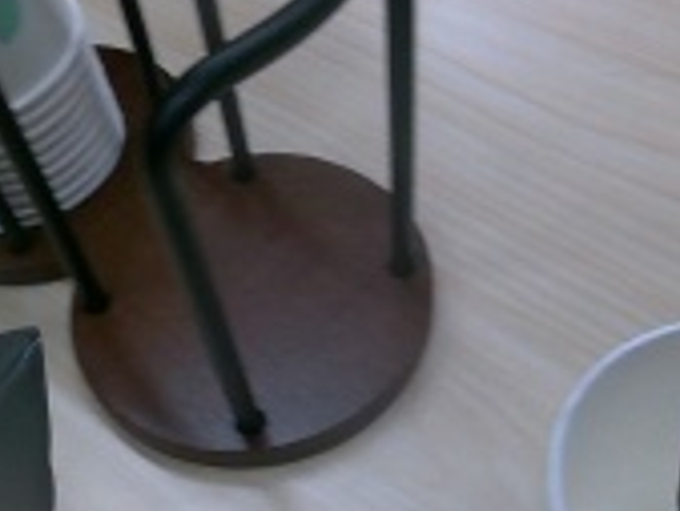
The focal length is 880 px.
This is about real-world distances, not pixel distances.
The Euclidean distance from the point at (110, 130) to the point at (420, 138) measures 10.3 centimetres.
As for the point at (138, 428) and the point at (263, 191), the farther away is the point at (263, 191).
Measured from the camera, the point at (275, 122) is 31.3 centimetres away.
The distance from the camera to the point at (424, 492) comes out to 22.2 centimetres.
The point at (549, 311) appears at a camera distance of 25.4 centimetres.
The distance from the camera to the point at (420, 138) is 30.2 centimetres.
